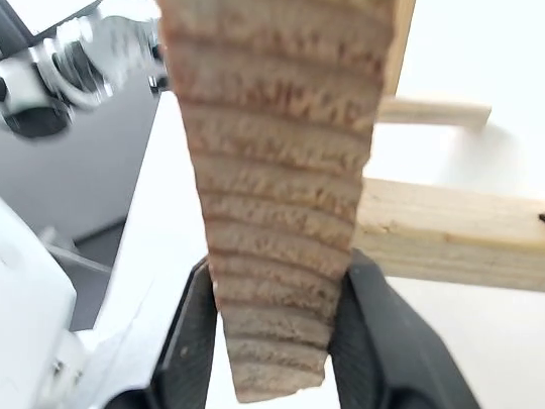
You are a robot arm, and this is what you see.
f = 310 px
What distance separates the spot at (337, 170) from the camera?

Depth: 0.063 m.

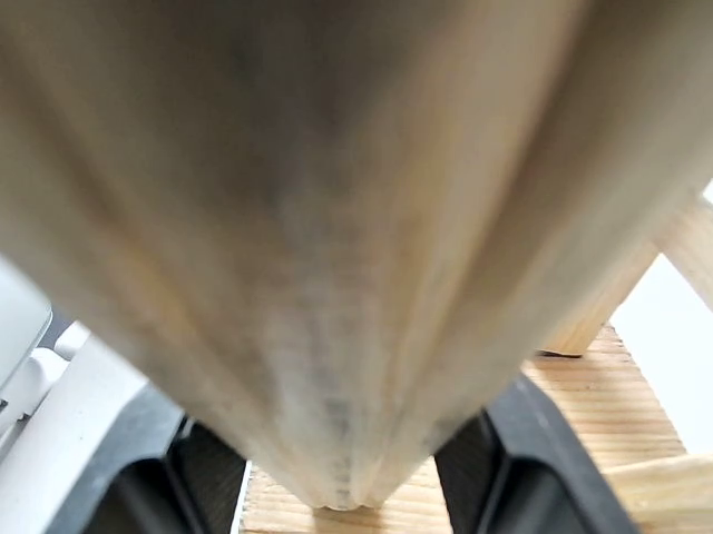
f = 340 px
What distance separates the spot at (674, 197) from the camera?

Depth: 0.040 m.

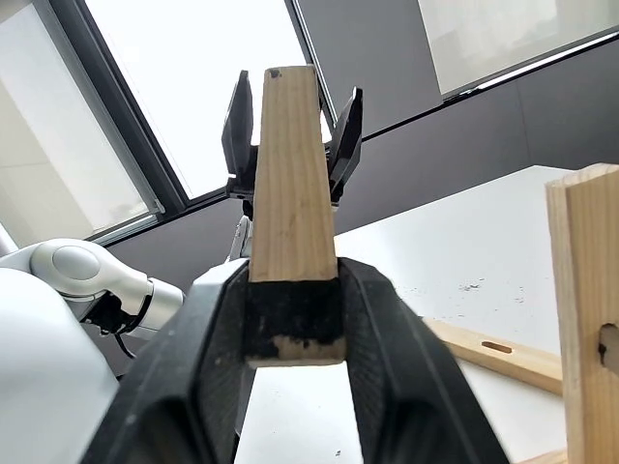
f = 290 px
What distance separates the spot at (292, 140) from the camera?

Depth: 0.130 m.

